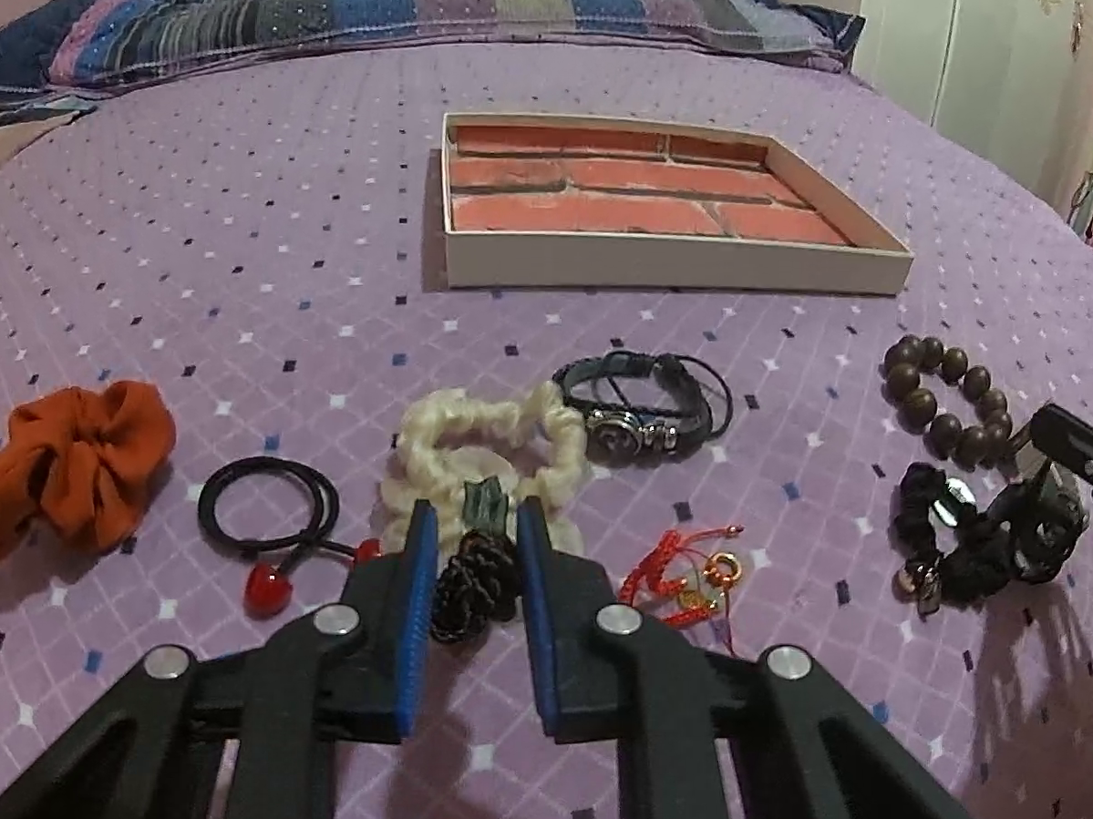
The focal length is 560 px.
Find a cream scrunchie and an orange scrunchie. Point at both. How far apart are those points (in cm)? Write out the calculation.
Cream scrunchie: at (438, 474), depth: about 18.4 cm
Orange scrunchie: at (79, 457), depth: about 16.1 cm
Difference across the image: about 12.7 cm
Depth difference = 18.4 - 16.1 = 2.3 cm
Distance = sqrt(difference across the image^2 + depth difference^2) = sqrt(12.7^2 + 2.3^2) = 12.9 cm
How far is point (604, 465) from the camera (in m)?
0.22
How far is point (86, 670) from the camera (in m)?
0.14
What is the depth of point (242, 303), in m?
0.30
